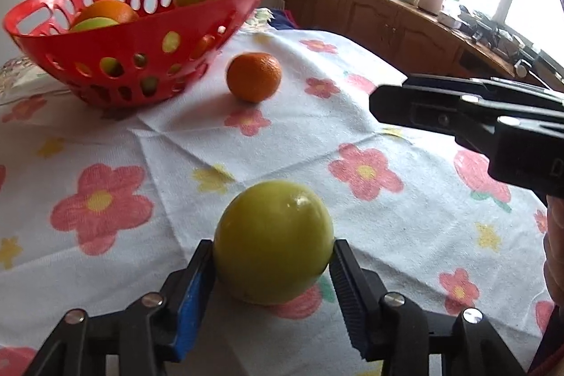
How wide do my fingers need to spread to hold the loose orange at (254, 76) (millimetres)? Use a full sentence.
The real-world width of the loose orange at (254, 76) is close to 45 millimetres.
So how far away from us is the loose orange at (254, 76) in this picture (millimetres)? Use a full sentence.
The estimated depth of the loose orange at (254, 76) from the camera is 202 millimetres.
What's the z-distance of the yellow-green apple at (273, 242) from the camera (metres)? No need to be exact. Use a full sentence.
The distance from the camera to the yellow-green apple at (273, 242) is 0.09 metres.
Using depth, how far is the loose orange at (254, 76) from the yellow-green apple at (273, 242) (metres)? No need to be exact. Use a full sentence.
The yellow-green apple at (273, 242) lies at a distance from the loose orange at (254, 76) of about 0.15 metres.
